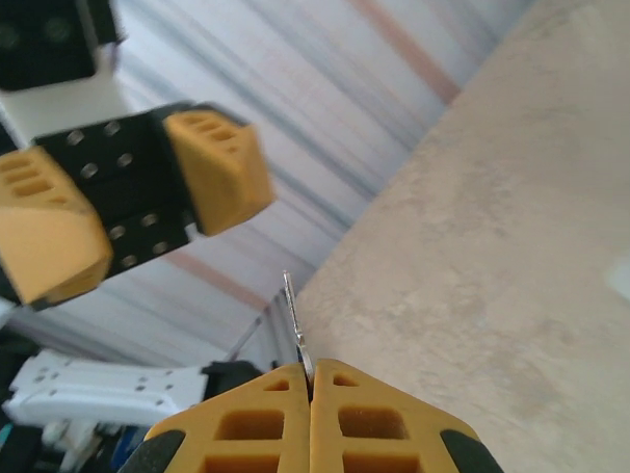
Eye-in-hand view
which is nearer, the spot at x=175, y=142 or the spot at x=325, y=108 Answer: the spot at x=175, y=142
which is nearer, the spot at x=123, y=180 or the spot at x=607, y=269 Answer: the spot at x=123, y=180
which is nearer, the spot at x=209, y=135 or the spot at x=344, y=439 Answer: the spot at x=344, y=439
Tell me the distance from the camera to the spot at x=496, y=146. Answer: About 529 mm from the camera.
